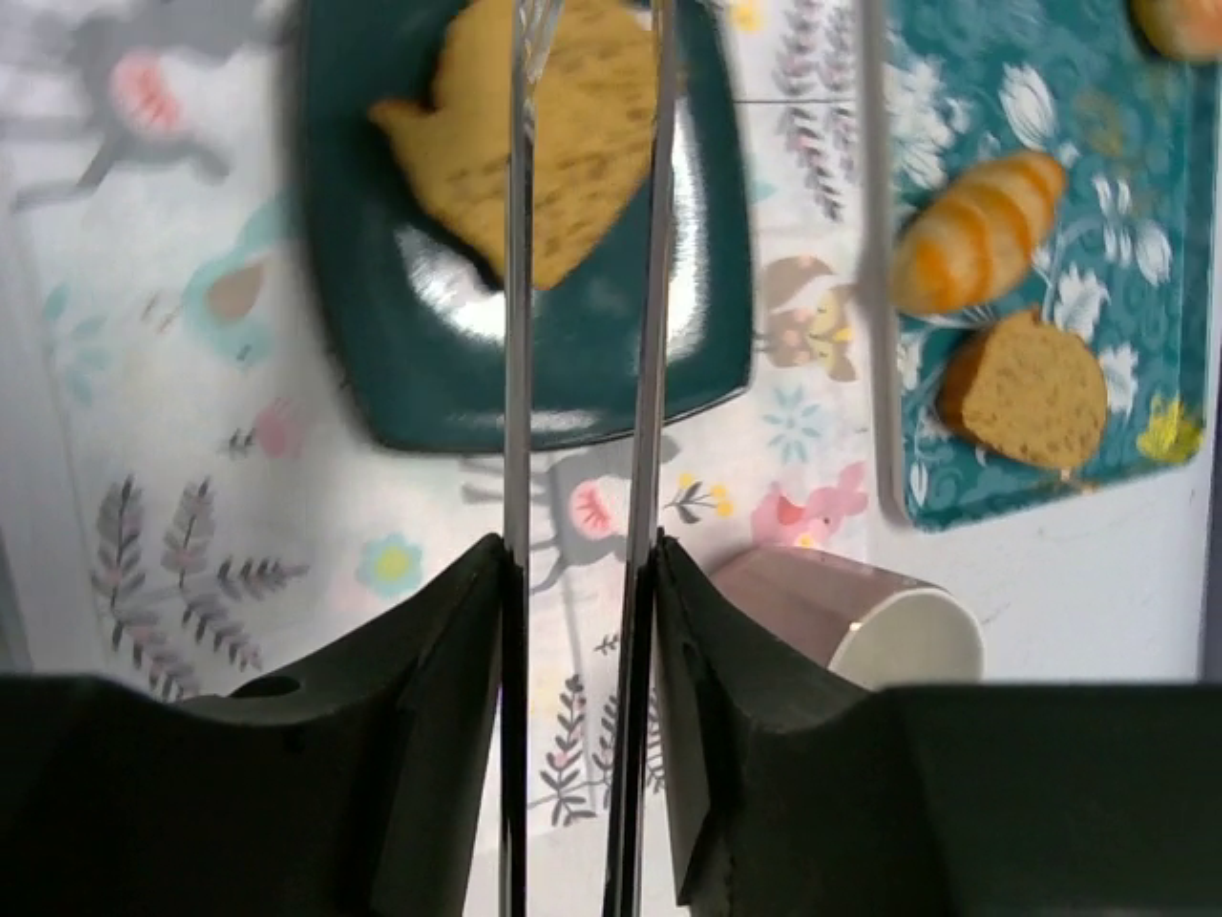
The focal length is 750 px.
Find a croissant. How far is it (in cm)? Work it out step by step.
Position in the image: (965, 253)
Edge pixels: (939, 196), (1020, 277)
Apparent size = sqrt((1020 - 939)^2 + (277 - 196)^2) = 115 px
Real size ≈ 5.8 cm
Distance from the camera = focal length * real size / apparent size = 750 * 5.8 / 115 = 37.8 cm
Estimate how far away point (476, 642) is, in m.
0.107
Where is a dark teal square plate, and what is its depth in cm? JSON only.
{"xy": [413, 310], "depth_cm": 28.1}
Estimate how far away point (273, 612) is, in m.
0.291
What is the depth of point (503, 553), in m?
0.135
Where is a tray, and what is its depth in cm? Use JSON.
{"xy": [1058, 77], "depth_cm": 41.7}
